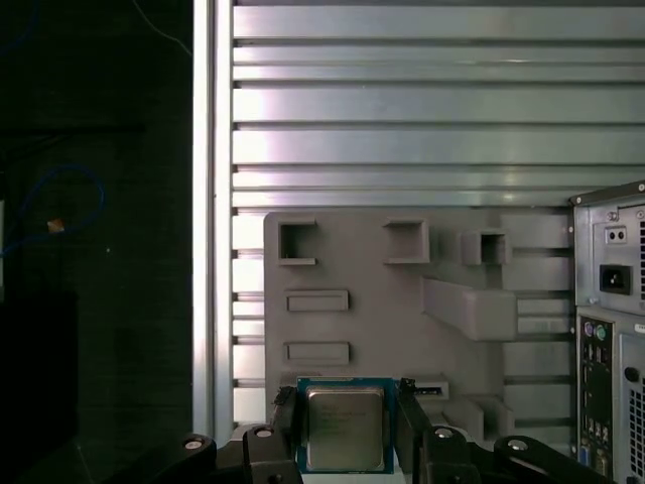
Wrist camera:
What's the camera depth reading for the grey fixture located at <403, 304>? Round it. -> 0.37 m
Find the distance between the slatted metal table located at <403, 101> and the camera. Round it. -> 0.38 m
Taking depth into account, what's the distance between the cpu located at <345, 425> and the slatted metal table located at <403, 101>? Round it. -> 0.31 m
